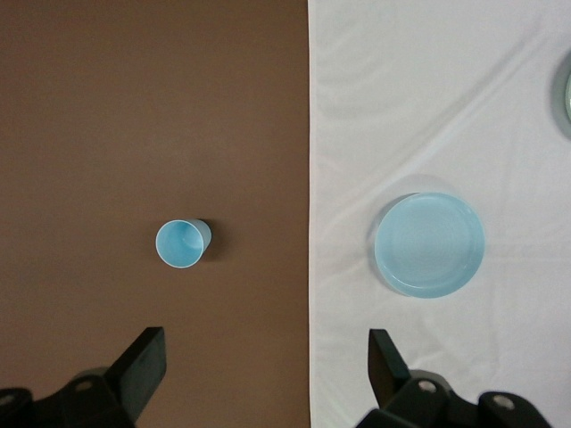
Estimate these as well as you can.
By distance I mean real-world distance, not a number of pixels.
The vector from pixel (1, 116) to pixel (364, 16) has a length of 64.8 cm.
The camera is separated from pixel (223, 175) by 60.1 cm.
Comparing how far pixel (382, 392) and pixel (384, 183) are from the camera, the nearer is pixel (382, 392).
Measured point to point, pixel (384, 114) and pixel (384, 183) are 11.4 cm apart.
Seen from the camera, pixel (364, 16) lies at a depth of 55.7 cm.
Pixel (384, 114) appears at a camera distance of 57.4 cm.
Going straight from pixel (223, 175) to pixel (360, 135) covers 24.4 cm.
